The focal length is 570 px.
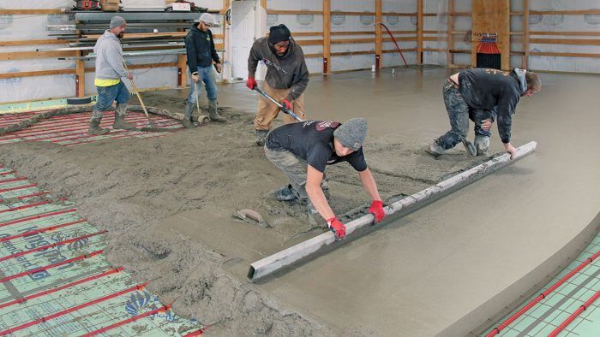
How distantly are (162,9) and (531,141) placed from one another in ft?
24.1

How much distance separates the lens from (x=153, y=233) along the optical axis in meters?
4.18

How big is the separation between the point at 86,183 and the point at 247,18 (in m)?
8.66

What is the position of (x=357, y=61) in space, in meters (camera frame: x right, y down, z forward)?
(1.62, -3.05, 16.22)

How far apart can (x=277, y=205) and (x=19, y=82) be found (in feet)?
23.9

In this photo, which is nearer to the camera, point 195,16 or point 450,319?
point 450,319

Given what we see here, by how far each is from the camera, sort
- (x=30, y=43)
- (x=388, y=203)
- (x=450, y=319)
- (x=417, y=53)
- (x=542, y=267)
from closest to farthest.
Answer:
(x=450, y=319) < (x=542, y=267) < (x=388, y=203) < (x=30, y=43) < (x=417, y=53)

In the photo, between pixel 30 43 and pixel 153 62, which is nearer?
pixel 30 43

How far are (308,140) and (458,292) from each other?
4.70ft

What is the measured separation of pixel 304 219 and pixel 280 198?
47cm

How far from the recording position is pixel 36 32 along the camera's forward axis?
32.5 feet

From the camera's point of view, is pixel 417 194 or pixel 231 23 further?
pixel 231 23

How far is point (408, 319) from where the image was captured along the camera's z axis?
119 inches

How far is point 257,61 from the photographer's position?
6590 mm

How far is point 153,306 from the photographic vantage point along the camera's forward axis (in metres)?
3.35

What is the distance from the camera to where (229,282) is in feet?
11.2

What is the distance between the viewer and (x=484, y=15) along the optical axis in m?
15.5

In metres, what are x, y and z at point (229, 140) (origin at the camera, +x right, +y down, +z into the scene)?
(-0.88, -0.35, 7.09)

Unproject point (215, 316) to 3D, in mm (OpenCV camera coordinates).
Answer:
(-473, 833, 3199)

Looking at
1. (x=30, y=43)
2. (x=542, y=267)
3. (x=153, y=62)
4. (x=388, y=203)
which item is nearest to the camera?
(x=542, y=267)

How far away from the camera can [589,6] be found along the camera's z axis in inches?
551

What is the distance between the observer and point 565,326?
10.6 feet

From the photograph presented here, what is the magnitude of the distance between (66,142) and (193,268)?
4100mm
